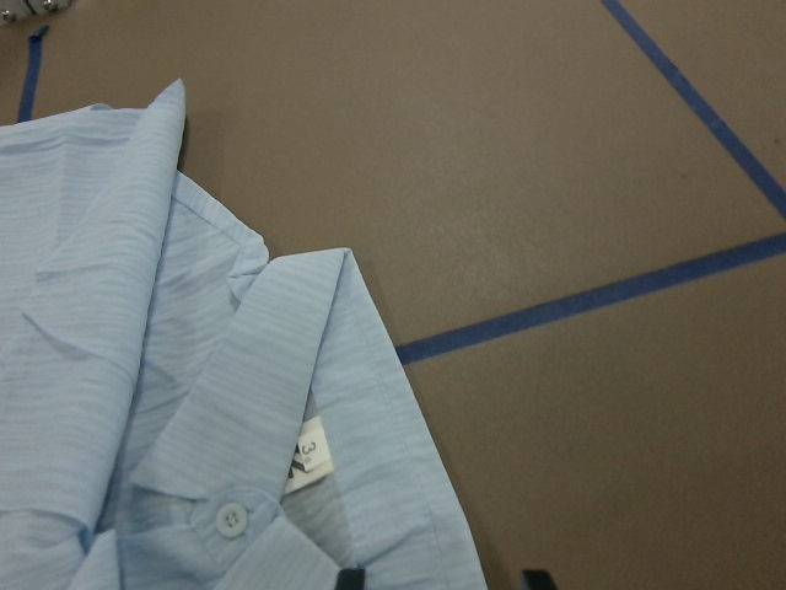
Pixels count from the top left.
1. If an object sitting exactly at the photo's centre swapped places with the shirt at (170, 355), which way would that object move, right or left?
Left.
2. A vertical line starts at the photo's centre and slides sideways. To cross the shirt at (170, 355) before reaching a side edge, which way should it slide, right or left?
Left.
